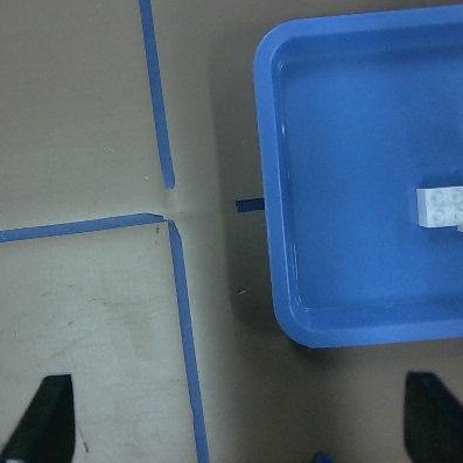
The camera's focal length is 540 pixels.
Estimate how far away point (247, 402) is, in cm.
47.2
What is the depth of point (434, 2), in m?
0.459
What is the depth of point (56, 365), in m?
0.474
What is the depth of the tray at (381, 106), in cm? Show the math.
True size: about 26.2 cm
Edge pixels: (410, 11), (436, 337)
Size in pixels = sqrt((436 - 410)^2 + (337 - 11)^2) = 327 px
Depth = focal length * true size / size in pixels = 540 * 26.2 / 327 = 43.3 cm
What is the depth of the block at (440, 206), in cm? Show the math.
True size: about 3.2 cm
Edge pixels: (440, 188), (441, 227)
Size in pixels = sqrt((441 - 440)^2 + (227 - 188)^2) = 39 px
Depth = focal length * true size / size in pixels = 540 * 3.2 / 39 = 44.3 cm
